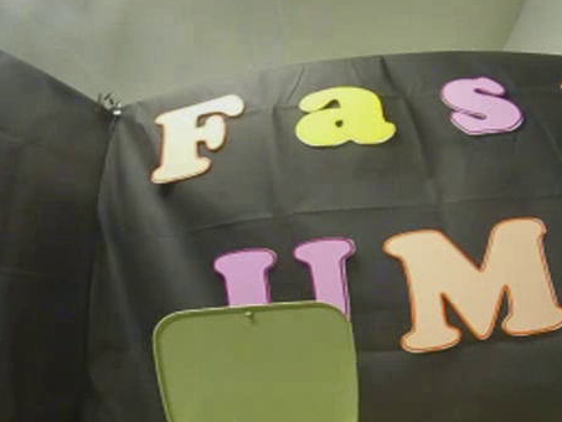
**Question:** Work out whether the spot at pixel 227,332 or the spot at pixel 438,284 is the more distant one.
A: the spot at pixel 227,332
B: the spot at pixel 438,284
**Answer:** B

**Question:** Work out whether the spot at pixel 428,129 or the spot at pixel 555,334 is the more distant one.
A: the spot at pixel 555,334
B: the spot at pixel 428,129
**Answer:** B

**Question:** Work out whether the spot at pixel 546,212 or the spot at pixel 185,93 is the more distant one.
A: the spot at pixel 185,93
B: the spot at pixel 546,212
**Answer:** A

**Question:** Distance, the spot at pixel 428,129 to the spot at pixel 555,334?
A: 592mm
B: 270mm
**Answer:** A

**Question:** how far away is the spot at pixel 377,3 from the camera in this shot
A: 7549mm
B: 2096mm
C: 3213mm
D: 4925mm
**Answer:** B

**Question:** How far is the spot at pixel 185,93 from the spot at pixel 227,332?
A: 1070mm
B: 652mm
C: 1755mm
**Answer:** A

**Question:** Estimate the distance that separates the spot at pixel 377,3 and the spot at pixel 438,284.
A: 1286mm
B: 2194mm
C: 754mm
**Answer:** B

